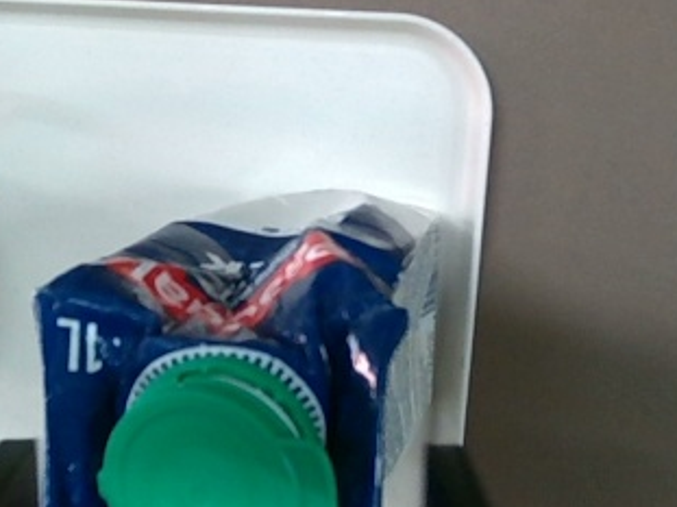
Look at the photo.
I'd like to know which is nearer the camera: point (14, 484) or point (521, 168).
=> point (14, 484)
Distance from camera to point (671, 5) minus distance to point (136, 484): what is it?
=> 169 mm
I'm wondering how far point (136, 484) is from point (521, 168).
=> 213 mm
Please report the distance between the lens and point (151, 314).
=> 133 mm
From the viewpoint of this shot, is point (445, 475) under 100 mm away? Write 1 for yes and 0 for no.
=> 0
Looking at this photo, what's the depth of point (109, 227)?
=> 320 mm
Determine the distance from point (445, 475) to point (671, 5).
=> 214 mm
